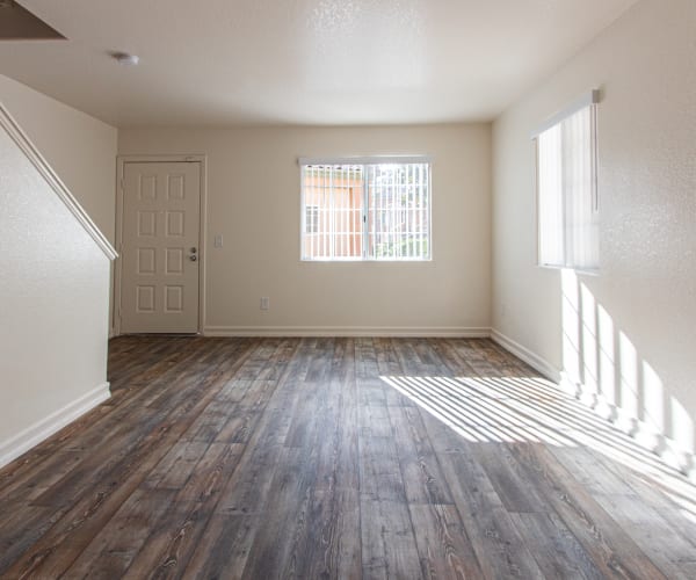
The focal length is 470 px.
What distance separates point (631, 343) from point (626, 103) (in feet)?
4.48

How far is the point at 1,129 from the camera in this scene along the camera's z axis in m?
2.14

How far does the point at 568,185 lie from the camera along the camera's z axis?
3479 millimetres

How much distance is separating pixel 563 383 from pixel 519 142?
2.32 metres

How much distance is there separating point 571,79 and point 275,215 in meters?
3.28

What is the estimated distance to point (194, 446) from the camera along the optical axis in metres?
2.38

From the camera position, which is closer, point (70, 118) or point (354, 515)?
point (354, 515)

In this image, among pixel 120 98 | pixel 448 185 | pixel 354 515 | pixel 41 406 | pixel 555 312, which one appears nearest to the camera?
pixel 354 515

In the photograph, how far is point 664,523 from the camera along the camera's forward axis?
1703 mm

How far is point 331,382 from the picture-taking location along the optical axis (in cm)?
357

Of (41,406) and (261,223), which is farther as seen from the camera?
(261,223)

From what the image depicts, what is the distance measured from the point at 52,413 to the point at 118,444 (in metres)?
0.47

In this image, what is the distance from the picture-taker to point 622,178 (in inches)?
107

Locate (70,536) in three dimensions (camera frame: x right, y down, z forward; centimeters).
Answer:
(-95, 84, 160)

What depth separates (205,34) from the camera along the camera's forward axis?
3.07 metres

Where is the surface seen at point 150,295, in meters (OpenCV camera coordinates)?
(-2.32, 0.06, 5.50)

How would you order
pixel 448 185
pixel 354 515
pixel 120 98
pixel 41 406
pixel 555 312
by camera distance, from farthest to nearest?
pixel 448 185
pixel 120 98
pixel 555 312
pixel 41 406
pixel 354 515

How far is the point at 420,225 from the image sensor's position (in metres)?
5.50

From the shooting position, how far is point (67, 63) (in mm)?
3559

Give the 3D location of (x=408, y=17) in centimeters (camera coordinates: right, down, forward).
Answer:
(37, -164, 283)

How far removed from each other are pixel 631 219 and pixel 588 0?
1.24 m

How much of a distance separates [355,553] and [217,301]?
171 inches
